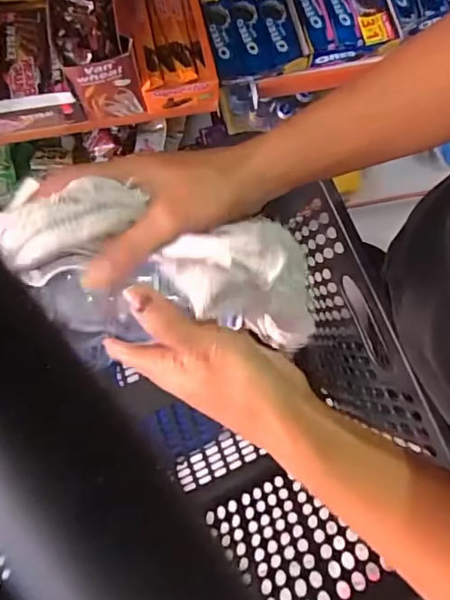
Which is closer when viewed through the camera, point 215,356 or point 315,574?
point 215,356

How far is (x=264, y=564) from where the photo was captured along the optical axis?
2.009 ft

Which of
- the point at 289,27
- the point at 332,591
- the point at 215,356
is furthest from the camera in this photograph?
the point at 289,27

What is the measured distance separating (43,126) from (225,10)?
324 mm

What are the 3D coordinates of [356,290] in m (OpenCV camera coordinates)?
(0.130, -0.015, 0.507)

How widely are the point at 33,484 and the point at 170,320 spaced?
0.624m

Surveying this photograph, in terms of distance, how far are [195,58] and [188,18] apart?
0.221 feet

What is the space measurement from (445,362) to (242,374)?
0.150 metres

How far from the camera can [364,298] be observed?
0.497 metres

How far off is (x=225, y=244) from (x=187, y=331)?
0.056 m

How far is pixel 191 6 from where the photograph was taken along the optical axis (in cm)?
66.2

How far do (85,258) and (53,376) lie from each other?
624 mm

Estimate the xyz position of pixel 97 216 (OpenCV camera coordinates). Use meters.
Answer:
(-0.069, -0.048, 0.274)

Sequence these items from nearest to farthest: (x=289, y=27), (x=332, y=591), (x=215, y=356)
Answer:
(x=215, y=356) < (x=332, y=591) < (x=289, y=27)

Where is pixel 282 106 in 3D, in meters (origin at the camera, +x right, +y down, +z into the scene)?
(0.105, -0.357, 0.872)

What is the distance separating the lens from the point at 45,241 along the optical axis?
27.1 centimetres

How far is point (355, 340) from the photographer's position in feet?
1.841

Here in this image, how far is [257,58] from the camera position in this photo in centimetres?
69.4

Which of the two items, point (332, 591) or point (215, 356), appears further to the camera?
point (332, 591)

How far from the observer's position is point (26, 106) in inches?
25.26

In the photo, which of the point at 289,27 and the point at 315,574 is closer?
the point at 315,574

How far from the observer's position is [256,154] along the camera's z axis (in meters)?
0.291

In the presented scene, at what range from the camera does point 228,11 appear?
0.697 metres
